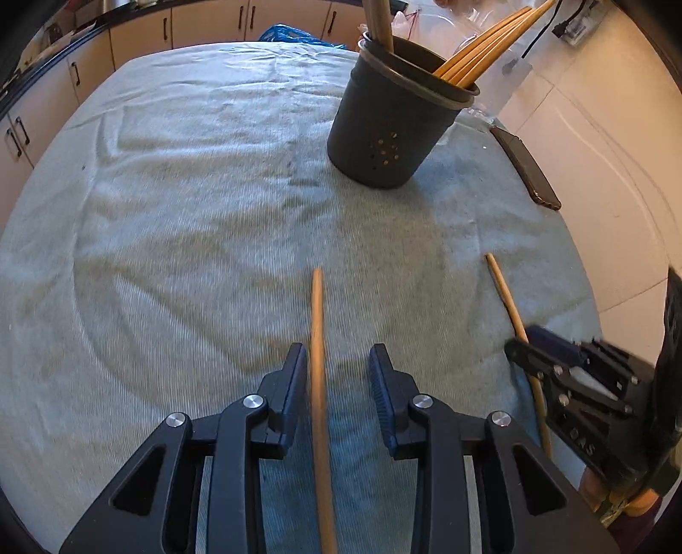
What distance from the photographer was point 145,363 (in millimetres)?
102

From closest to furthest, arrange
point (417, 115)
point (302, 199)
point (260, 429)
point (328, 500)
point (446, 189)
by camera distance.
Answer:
point (260, 429)
point (328, 500)
point (417, 115)
point (302, 199)
point (446, 189)

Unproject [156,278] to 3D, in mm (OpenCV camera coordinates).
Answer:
(-102, -3, 120)

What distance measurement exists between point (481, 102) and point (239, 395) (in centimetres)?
50.2

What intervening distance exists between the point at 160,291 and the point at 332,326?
97 millimetres

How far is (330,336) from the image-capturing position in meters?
0.136

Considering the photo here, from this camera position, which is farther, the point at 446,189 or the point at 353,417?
the point at 446,189

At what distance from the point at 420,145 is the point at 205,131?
0.170 meters

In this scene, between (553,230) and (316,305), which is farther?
(553,230)

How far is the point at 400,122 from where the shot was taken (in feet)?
0.426

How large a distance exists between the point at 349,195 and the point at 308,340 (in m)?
0.104

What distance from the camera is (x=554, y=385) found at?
0.110m

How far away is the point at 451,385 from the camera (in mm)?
141

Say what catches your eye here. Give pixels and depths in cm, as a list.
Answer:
- dark utensil holder (384, 141): 14.6 cm
- green cloth (171, 256): 12.7 cm

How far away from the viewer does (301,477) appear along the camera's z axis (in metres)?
0.102

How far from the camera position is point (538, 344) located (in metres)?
0.159

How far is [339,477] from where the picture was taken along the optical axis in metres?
0.106

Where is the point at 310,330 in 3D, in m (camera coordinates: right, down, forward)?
(-0.015, 0.024, 0.134)
